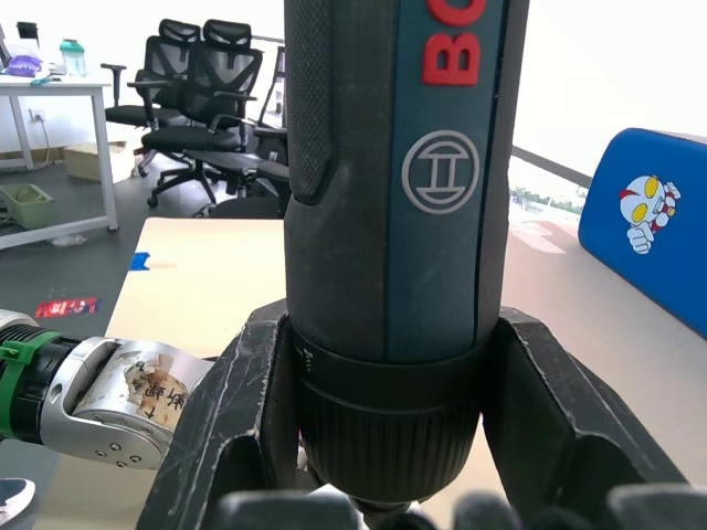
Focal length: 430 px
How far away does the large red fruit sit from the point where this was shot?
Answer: I can't see the large red fruit here.
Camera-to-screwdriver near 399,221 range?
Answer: 2.4 inches
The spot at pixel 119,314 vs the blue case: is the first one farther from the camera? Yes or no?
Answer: no
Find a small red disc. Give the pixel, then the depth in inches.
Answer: I can't answer that: there isn't a small red disc in the photo.
